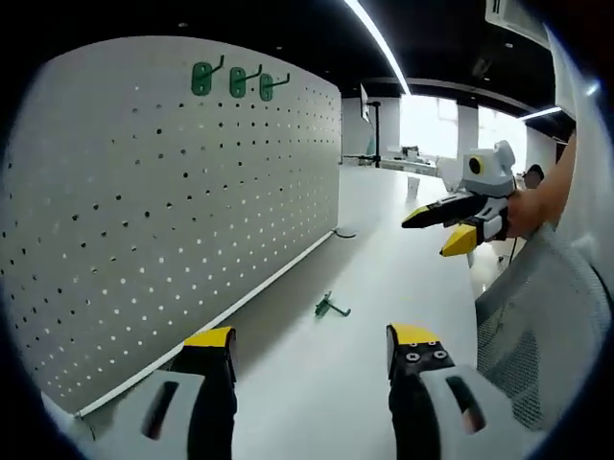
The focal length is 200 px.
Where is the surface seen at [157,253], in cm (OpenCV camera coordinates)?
(-15.7, 2.0, 16.7)

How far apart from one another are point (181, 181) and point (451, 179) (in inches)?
226.55

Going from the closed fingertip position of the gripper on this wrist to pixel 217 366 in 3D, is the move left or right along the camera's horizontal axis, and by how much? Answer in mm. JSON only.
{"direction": "left", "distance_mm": 36}

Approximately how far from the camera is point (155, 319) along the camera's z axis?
16.9 centimetres

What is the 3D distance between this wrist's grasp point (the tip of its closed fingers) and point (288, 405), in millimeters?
131

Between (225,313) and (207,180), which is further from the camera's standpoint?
(225,313)

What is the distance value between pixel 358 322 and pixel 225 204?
0.236 meters

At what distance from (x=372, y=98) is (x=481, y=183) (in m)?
5.816

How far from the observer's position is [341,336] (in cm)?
24.0

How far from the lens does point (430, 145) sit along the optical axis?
4.257m

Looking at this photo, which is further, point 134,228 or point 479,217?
point 479,217

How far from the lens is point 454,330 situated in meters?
0.218

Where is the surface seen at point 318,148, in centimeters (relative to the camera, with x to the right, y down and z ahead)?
(1.7, -17.1, 37.8)

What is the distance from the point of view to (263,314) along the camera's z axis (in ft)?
0.910

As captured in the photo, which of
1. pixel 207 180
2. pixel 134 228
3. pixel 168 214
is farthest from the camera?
pixel 207 180

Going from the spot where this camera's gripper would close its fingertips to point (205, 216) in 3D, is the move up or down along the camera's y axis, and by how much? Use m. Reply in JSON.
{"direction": "up", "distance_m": 0.071}

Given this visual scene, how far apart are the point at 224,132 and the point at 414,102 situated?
5903 mm

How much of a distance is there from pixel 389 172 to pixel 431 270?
1.486 metres

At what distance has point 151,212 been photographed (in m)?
0.153

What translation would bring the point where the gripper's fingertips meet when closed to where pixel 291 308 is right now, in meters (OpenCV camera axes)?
(-0.025, 0.061, 0.167)

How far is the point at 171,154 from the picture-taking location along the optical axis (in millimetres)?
157

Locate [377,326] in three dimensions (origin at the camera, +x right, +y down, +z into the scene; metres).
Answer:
(0.094, 0.128, 0.250)

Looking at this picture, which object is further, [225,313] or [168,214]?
[225,313]

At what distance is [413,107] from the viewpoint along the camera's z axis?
4118 mm

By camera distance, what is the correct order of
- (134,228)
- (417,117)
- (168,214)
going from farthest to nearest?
(417,117), (168,214), (134,228)

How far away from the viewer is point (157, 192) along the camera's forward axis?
155 millimetres

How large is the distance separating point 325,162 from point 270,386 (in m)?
0.410
